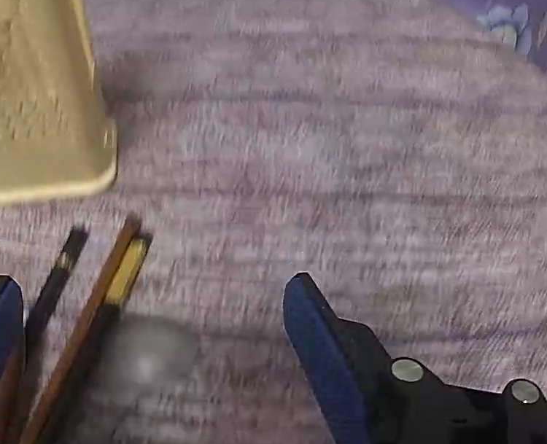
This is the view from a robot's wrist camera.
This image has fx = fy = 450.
Checking: how far is pixel [245, 125] from the blurred metal spoon located at [152, 353] in centimeters? Format: JSON
=> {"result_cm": 14.7}
Checking: how far is pixel [111, 390] from pixel [76, 73] in centimeters? Format: JSON
=> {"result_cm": 13.5}
Checking: how far is pixel [168, 275] from pixel [476, 357] in centimeters? Format: JSON
=> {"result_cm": 14.3}
Checking: how far is pixel [341, 33] from pixel [172, 350] in centimeters? Format: JSON
=> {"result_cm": 27.7}
Tell me the distance from the viewpoint to pixel [476, 357]. Use centimeters. Format: JSON
=> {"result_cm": 17.6}
What's the distance from my viewpoint to the blurred metal spoon located at [152, 353] in centimeters? Format: JSON
=> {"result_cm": 17.2}
Report the depth value at pixel [245, 125]. Use centimeters. Format: JSON
=> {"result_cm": 26.3}
